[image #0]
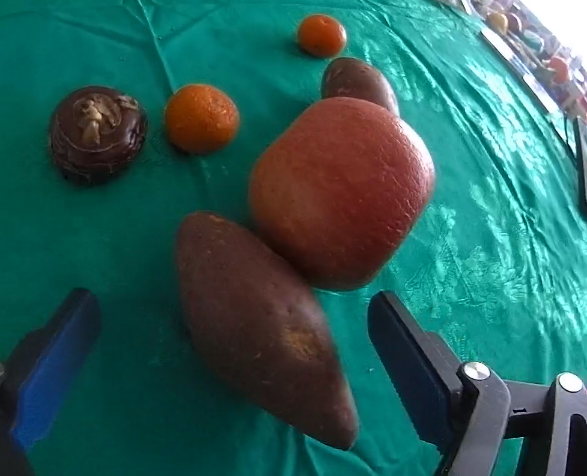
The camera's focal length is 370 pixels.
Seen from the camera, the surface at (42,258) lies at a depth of 11.1 cm.
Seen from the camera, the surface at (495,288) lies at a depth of 20.3 cm.
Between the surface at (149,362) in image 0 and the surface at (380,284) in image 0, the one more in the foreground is the surface at (149,362) in image 0.
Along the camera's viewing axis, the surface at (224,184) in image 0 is 15.8 cm out.
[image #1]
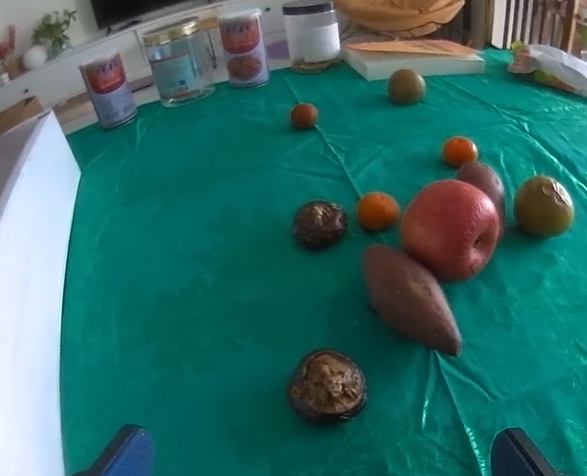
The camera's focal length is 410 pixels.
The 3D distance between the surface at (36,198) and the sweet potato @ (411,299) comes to 32.1 cm.
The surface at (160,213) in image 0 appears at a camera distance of 13.9 cm.
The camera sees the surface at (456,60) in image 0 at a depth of 35.3 cm.
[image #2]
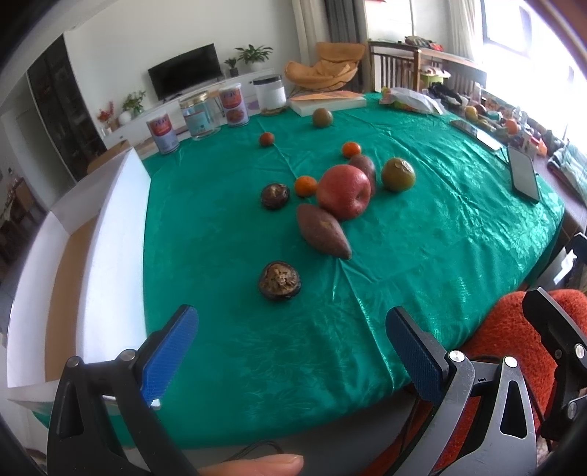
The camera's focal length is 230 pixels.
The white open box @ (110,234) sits 21.7 cm from the camera.
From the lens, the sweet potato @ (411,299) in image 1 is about 22.1 cm away.
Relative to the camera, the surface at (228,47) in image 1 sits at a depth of 56.5 cm.
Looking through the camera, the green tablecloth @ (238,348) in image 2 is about 20.0 cm away.
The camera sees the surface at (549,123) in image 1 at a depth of 44.8 cm.
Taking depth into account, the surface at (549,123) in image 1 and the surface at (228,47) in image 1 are 46.2 cm apart.
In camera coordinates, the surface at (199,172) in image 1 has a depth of 42.5 cm.
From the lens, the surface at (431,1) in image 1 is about 168.3 cm away.
